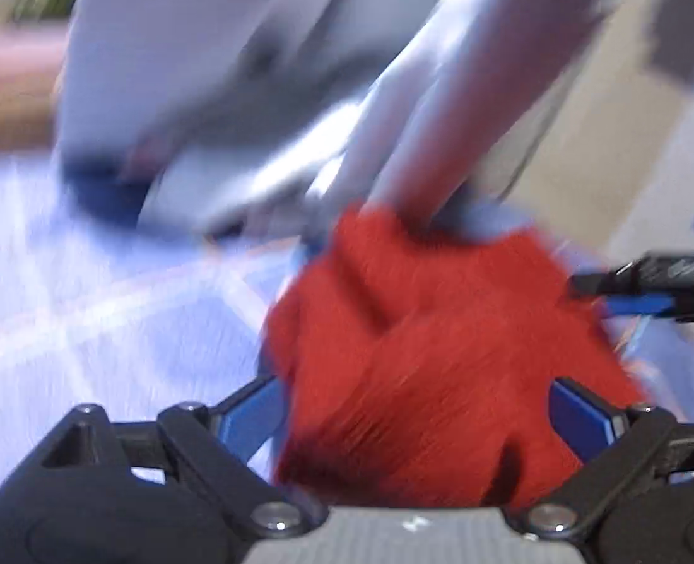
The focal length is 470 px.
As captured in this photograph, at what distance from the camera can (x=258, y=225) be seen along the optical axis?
398 millimetres

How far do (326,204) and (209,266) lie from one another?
112 mm

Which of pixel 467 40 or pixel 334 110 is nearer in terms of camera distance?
pixel 467 40

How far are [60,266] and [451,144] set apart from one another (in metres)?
0.295

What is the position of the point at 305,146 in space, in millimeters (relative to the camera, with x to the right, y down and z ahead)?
(-36, -111, 377)

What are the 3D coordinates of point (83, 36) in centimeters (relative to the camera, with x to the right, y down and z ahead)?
(-19.1, -16.5, 25.8)

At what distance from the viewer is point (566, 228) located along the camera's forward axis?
0.861 meters

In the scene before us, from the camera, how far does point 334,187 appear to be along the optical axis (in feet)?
1.229

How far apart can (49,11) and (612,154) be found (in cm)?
228.7

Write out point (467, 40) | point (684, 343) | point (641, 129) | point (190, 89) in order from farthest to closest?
point (641, 129), point (684, 343), point (190, 89), point (467, 40)

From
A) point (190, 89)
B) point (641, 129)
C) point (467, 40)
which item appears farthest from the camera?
point (641, 129)

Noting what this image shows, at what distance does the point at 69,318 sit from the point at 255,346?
134 millimetres

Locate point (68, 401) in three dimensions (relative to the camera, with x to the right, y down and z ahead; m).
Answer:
(-0.170, 0.071, 0.241)

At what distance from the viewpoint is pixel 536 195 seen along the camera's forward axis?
86.9cm

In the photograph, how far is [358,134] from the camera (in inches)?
13.06

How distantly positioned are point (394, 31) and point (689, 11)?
0.645 meters

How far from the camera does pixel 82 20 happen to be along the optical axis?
244 mm

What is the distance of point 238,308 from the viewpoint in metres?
0.328

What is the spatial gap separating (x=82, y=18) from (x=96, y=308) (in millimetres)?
196

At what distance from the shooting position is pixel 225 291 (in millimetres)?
339

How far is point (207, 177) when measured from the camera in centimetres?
35.8

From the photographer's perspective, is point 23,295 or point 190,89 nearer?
point 23,295

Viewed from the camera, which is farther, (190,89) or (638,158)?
(638,158)
